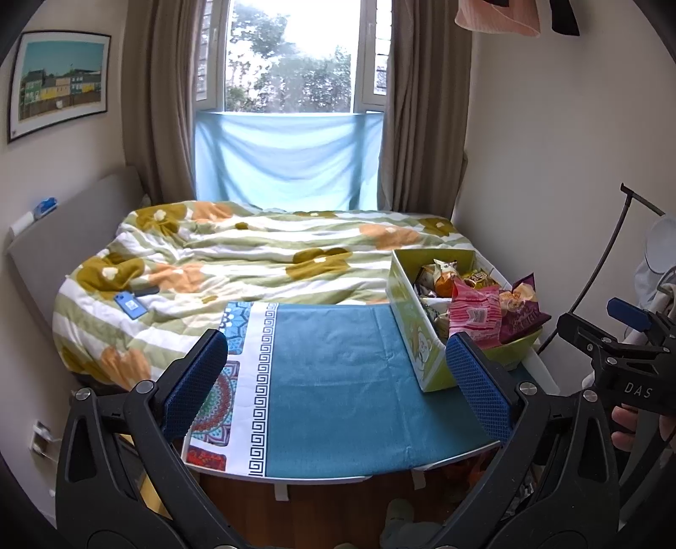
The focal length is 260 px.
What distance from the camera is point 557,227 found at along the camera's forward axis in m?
0.738

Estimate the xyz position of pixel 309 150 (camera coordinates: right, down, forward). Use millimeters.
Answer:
(-174, -658, 1486)

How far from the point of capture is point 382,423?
350 mm

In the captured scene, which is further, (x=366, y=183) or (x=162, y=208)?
(x=366, y=183)

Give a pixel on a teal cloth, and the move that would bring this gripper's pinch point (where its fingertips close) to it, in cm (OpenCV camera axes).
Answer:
(338,380), offset (0.1, 17.8, 29.2)

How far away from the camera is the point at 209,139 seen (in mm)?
1353

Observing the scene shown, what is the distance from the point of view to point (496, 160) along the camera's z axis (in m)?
1.089

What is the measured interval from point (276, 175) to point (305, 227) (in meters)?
0.524

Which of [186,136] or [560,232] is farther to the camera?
[186,136]

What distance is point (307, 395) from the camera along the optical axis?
39.2cm

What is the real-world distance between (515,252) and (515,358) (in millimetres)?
838

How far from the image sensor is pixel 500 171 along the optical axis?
1074 millimetres

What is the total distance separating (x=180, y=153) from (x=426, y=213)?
1.580 meters

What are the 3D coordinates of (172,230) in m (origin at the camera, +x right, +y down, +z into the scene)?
(-0.795, -0.138, 1.065)

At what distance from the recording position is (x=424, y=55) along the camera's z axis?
42.09 inches

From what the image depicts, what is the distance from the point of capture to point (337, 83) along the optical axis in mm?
1321

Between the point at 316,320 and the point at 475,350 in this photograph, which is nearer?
the point at 475,350

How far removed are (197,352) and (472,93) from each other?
67.48 inches
